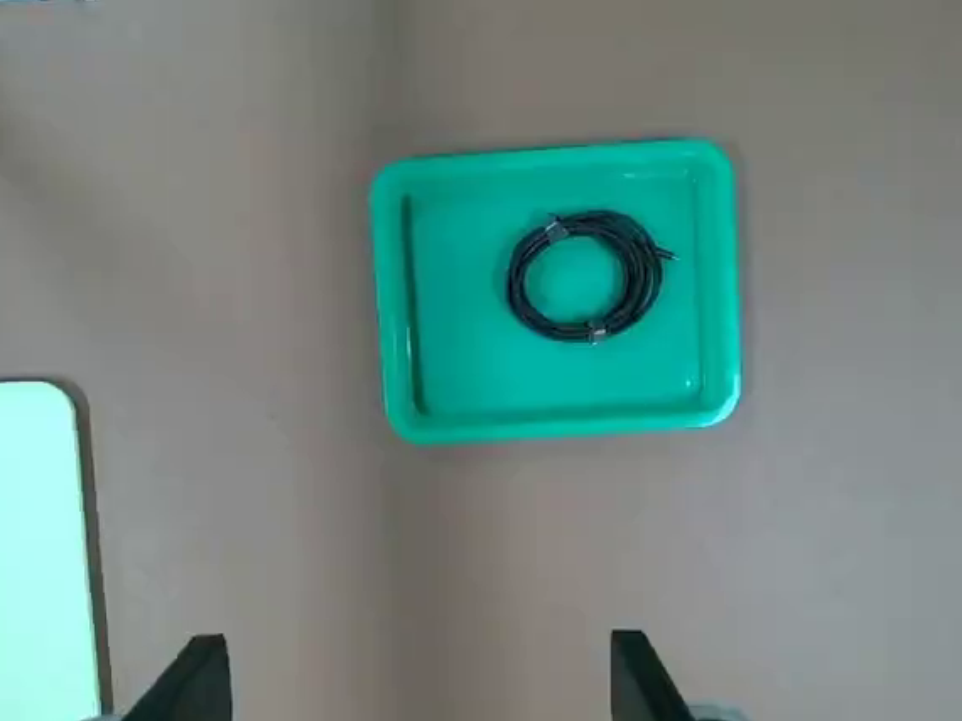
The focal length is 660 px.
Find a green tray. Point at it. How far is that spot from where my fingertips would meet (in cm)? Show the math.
Where the fingertips would meet: pixel (425, 635), depth ~ 15.6 cm
Green tray: pixel (427, 395), depth ~ 64.3 cm
Ahead = object depth - fingertip depth = 64.3 - 15.6 = 48.7 cm
Right of the fingertips ~ -2.4 cm
Down from the fingertips ~ -6.5 cm
Total distance = sqrt(ahead**2 + right**2 + down**2) = sqrt(48.7**2 + (-2.4)**2 + (-6.5)**2) = 49.2 cm
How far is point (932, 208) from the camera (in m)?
0.611
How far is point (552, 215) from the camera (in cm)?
62.6
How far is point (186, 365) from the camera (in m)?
0.648
